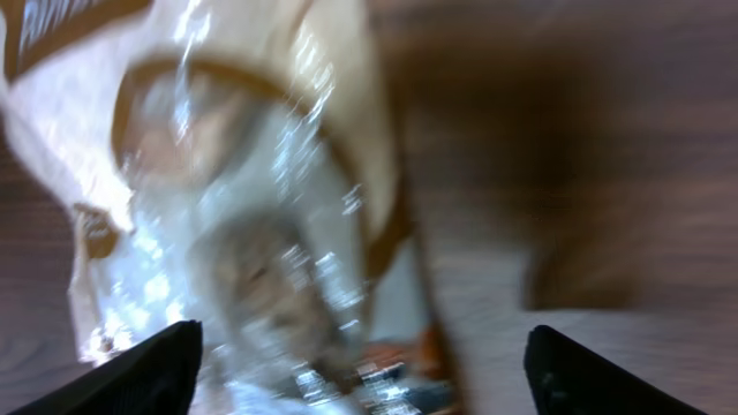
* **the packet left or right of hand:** left
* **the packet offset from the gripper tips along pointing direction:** 5 cm
